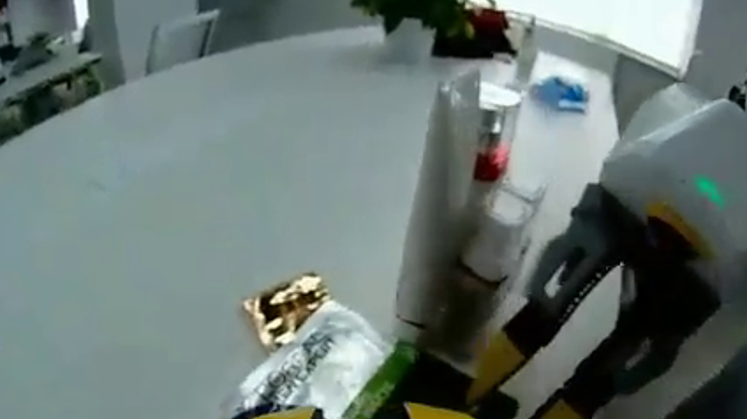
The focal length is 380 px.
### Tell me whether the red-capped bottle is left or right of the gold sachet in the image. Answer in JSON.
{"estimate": "right"}

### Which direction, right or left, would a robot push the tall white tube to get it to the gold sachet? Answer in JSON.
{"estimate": "left"}

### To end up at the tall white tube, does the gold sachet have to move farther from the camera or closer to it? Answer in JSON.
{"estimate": "closer"}

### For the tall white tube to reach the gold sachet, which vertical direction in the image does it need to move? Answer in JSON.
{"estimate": "down"}

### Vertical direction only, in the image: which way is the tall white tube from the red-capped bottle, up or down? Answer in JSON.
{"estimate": "down"}

